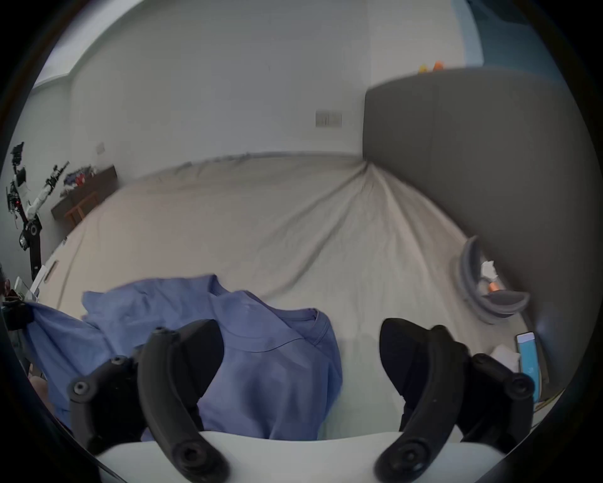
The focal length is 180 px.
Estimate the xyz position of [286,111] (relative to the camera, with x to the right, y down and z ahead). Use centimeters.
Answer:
(-9.3, -82.7, 93.9)

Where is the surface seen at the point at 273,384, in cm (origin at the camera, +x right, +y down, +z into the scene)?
(-2.9, 14.8, 14.6)

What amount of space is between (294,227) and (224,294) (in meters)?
0.196

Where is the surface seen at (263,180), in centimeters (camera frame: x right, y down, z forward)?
(-13.2, -21.7, 59.4)

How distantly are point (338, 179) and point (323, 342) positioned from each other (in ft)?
1.725

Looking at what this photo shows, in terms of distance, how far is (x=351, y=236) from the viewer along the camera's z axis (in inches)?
13.31

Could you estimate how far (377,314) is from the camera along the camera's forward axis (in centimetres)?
20.9

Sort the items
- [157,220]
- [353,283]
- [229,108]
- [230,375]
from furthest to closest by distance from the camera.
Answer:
[229,108], [157,220], [353,283], [230,375]

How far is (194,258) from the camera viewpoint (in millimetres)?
301

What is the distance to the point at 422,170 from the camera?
51.9cm

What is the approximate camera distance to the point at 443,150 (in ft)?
1.251

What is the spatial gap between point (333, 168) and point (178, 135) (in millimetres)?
1184

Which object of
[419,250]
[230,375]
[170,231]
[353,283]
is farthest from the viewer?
[170,231]

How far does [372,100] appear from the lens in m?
0.787

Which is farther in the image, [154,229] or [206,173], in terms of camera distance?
[206,173]

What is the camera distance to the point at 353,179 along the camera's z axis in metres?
0.582

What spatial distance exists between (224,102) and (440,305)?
4.604ft

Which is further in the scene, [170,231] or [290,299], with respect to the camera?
[170,231]

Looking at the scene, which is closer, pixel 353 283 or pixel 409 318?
pixel 409 318

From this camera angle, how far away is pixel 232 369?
0.158 metres

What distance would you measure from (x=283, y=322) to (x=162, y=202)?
2.131 ft

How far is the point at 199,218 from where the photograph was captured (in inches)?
16.44

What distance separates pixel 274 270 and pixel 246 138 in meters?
1.116
